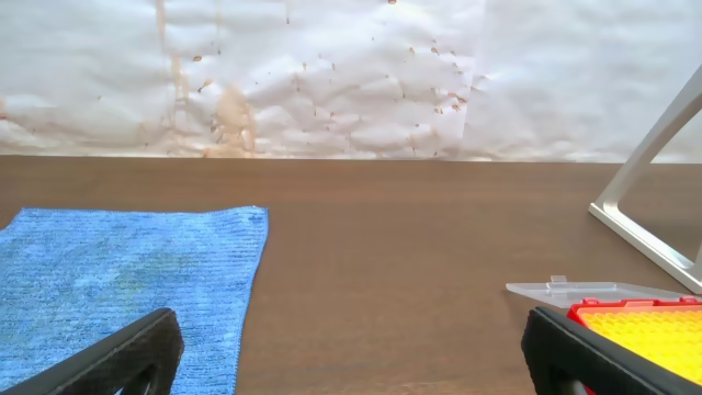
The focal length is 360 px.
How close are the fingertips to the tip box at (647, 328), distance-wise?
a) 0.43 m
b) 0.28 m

b) 0.28 m

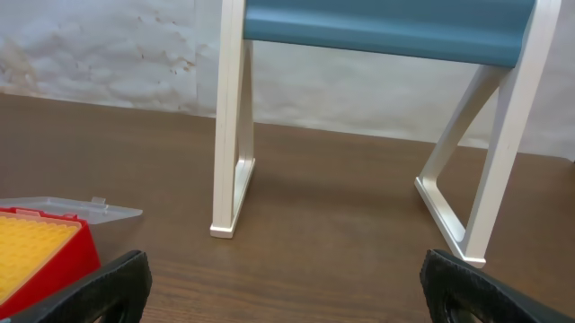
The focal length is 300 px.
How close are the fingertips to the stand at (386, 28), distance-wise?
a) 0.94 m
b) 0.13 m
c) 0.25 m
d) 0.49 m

c) 0.25 m

